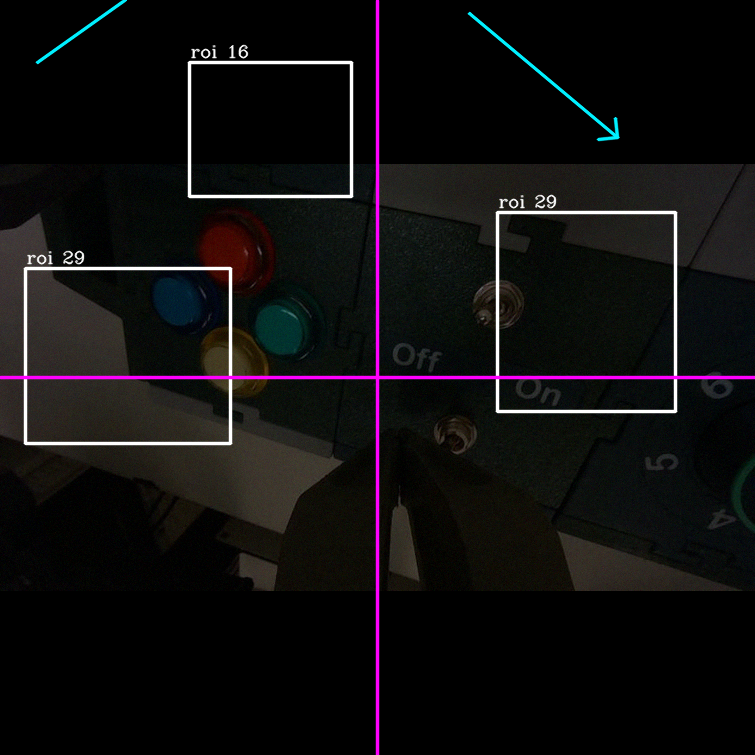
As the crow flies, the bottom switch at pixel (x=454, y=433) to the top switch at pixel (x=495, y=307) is 52 mm.
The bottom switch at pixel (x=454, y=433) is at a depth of 149 mm.
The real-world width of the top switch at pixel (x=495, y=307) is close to 17 mm.
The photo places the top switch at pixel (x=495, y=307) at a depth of 127 mm.
